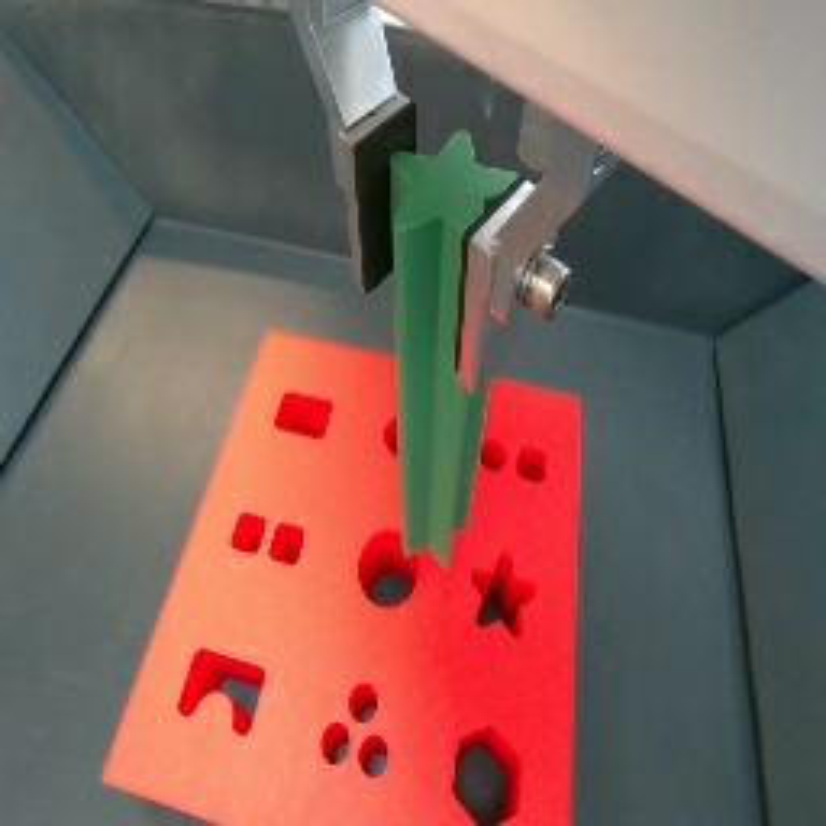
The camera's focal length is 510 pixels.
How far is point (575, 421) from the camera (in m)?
0.338
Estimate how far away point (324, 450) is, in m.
0.330
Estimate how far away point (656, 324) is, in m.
0.437
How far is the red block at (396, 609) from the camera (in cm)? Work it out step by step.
True size ≈ 22.6 cm
Edges: (183, 563), (571, 647)
Size in pixels = √((571 − 183)² + (647 − 563)²) = 397 px
Depth = focal length × true size / size in pixels = 510 × 22.6 / 397 = 29.0 cm
